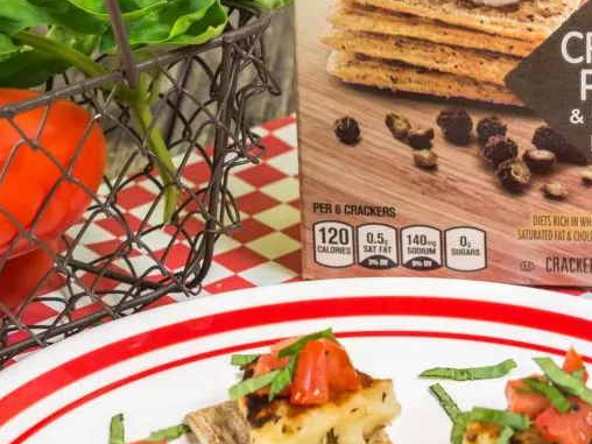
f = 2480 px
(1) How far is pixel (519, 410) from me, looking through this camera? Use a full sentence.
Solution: Relative to the camera, pixel (519, 410) sits at a depth of 57.2 cm.
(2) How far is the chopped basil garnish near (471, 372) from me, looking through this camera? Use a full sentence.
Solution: Relative to the camera, the chopped basil garnish near (471, 372) sits at a depth of 61.5 cm.
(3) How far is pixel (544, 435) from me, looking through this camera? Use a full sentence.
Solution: Relative to the camera, pixel (544, 435) sits at a depth of 56.3 cm.
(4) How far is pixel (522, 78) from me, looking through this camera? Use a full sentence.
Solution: Relative to the camera, pixel (522, 78) sits at a depth of 65.4 cm.
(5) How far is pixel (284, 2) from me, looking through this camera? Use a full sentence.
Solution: Relative to the camera, pixel (284, 2) sits at a depth of 64.8 cm.
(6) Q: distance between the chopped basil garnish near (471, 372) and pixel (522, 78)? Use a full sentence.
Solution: The segment joining the chopped basil garnish near (471, 372) and pixel (522, 78) has a length of 8.5 cm.
